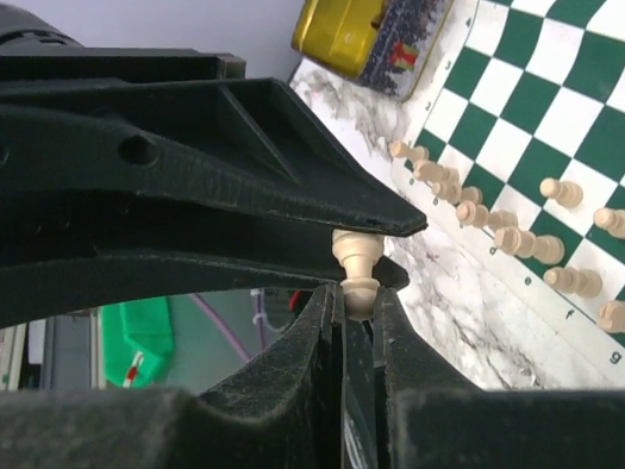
Estimate how far from the lens the surface at (x=291, y=144) is.
17.6 centimeters
Checking: how far is the surface at (x=32, y=241) from my camera right now?
15.7 centimeters
The surface at (x=539, y=258) is how far from the camera?
30.2 centimeters
Give the range difference of the surface at (x=489, y=33) relative to the surface at (x=193, y=60).
20.1 centimeters
